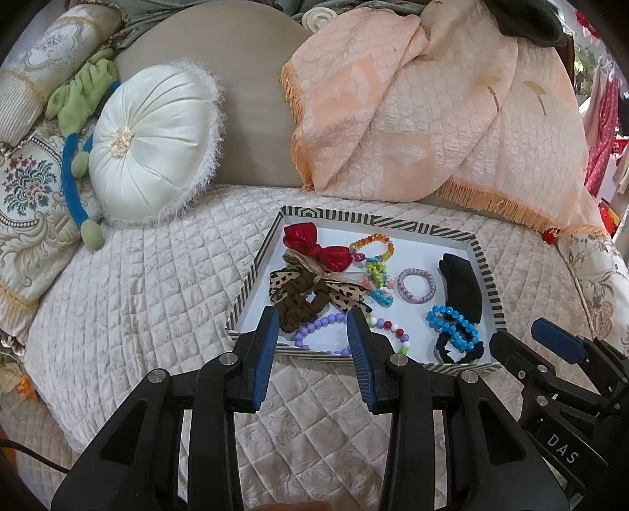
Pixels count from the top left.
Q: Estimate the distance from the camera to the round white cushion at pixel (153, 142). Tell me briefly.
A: About 0.348 m from the camera.
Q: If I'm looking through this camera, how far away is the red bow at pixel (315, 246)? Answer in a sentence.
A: It's roughly 0.337 m from the lens.
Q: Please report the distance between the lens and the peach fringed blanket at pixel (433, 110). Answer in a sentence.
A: It's about 0.340 m away.
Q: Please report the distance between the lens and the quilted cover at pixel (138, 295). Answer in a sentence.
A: I'd estimate 0.303 m.
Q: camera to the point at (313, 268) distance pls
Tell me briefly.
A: 0.305 m, roughly.
